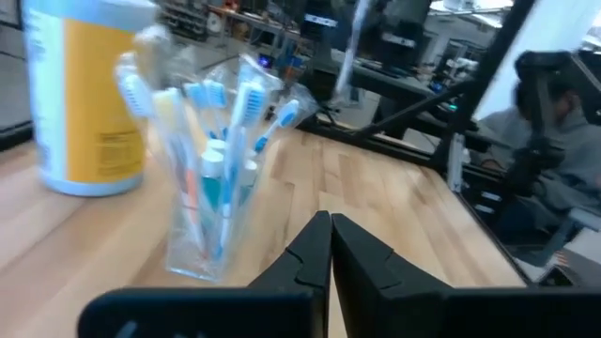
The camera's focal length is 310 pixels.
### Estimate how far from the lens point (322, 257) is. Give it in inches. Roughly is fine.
The depth is 3 in.

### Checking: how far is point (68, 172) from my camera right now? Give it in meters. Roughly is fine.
0.28 m.

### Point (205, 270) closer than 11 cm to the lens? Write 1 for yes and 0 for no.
0

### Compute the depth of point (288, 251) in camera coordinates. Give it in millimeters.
75 mm or so.

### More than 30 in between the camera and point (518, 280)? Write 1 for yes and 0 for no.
0

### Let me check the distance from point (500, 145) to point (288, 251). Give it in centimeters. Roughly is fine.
89 cm or so.

